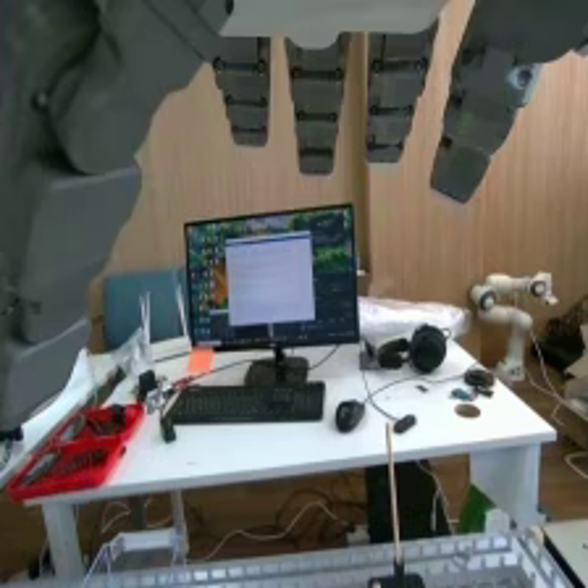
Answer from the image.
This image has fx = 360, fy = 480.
<question>How far into the scene is the spot at pixel (570, 321), counting from the camera? A rough figure will do.</question>
<answer>~2.79 metres</answer>
<question>Camera-to-spot at pixel (213, 284) range? A rough figure will do.</question>
<answer>~1.16 metres</answer>
<question>how about the spot at pixel (276, 321), is it farther than 2 metres from the camera
Reply YES or NO.</question>
<answer>NO</answer>
<question>how far away is the spot at pixel (494, 266) from the camera in this shot
A rough figure will do.</question>
<answer>~2.70 metres</answer>
